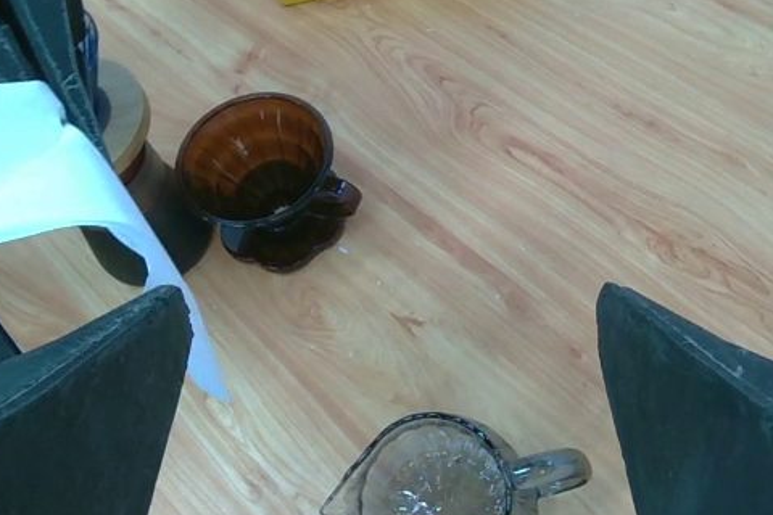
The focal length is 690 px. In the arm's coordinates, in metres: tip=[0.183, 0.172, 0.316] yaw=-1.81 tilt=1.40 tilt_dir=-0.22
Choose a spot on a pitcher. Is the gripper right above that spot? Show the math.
Pitcher: pixel (432, 504)
Going straight down, the gripper lands at: (425, 477)
Error right in the image ≈ 0.003 m
Error up in the image ≈ -0.013 m
Image right, in the arm's axes = (cos(yaw), sin(yaw)) = (cos(-1.81), sin(-1.81)) = (-0.237, -0.972)
Image up, in the arm's axes = (-sin(yaw), cos(yaw)) = (0.972, -0.237)
Move = error right × image right + error up × image up = 0.003 × (-0.237, -0.972) + (-0.013) × (0.972, -0.237) = (-0.013, 0.000) m
Target = tip + move = (0.183, 0.172) + (-0.013, 0.000) = (0.170, 0.172) m
Length of the move = √((-0.013)² + 0.000²) = 0.013 m
Lined up (within 0.02 m)? 0.013 < 0.02, so yes
